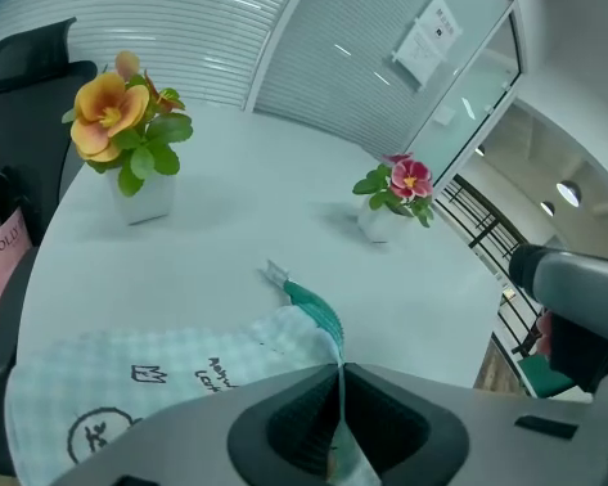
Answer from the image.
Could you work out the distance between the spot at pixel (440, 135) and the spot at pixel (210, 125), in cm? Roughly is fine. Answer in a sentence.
The estimated distance from the spot at pixel (210, 125) to the spot at pixel (440, 135) is 177 cm.
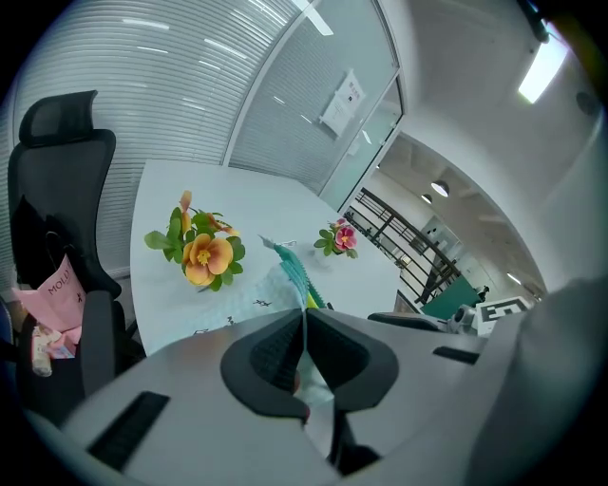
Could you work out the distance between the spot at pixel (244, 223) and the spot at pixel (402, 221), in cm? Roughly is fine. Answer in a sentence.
The estimated distance from the spot at pixel (402, 221) to the spot at pixel (244, 223) is 248 cm.
